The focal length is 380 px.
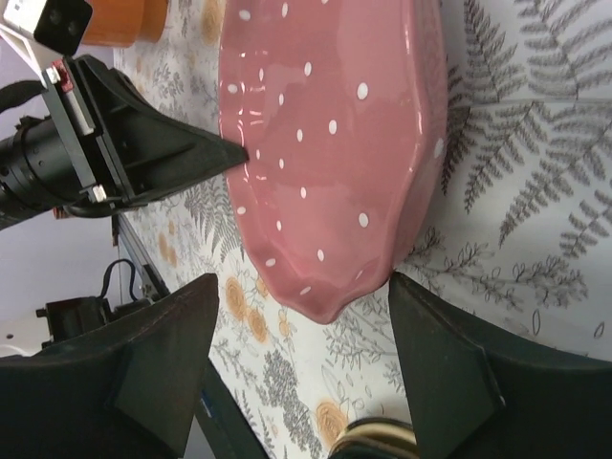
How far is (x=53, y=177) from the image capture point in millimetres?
252

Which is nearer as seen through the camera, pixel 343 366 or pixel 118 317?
pixel 343 366

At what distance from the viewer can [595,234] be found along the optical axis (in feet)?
0.386

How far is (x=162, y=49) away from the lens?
408mm

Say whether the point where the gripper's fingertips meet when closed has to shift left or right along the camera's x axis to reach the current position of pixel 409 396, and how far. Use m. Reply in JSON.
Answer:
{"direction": "right", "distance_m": 0.034}

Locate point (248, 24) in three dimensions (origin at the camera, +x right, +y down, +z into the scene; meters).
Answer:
(-0.034, -0.123, 0.219)

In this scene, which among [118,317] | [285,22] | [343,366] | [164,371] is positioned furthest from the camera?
[118,317]

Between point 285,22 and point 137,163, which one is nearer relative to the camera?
point 285,22

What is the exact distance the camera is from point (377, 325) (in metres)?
0.201

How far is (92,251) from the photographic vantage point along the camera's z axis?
0.759 metres

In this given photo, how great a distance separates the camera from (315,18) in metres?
0.184

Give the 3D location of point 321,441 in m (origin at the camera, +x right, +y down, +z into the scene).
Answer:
(0.011, 0.145, 0.261)

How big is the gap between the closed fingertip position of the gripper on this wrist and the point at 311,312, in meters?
0.046

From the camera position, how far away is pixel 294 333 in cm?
27.1

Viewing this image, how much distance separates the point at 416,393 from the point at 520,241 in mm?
68

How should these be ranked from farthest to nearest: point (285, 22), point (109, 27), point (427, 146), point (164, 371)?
point (109, 27)
point (285, 22)
point (427, 146)
point (164, 371)

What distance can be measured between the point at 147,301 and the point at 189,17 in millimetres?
379

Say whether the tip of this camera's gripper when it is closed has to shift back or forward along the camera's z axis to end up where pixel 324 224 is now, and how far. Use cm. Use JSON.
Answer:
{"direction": "forward", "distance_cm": 6.3}

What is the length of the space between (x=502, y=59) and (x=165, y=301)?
140 mm

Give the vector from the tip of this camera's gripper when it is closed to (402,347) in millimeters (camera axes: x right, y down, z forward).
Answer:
(34, 20, -21)

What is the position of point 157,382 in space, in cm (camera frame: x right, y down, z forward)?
(-3.6, 3.6, 8.9)

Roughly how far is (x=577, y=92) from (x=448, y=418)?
106 millimetres

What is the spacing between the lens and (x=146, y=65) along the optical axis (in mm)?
460

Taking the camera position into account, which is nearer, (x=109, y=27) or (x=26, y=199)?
(x=26, y=199)

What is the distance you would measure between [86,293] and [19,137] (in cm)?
63.9

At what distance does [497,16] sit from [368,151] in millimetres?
69

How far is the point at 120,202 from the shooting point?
0.838 feet
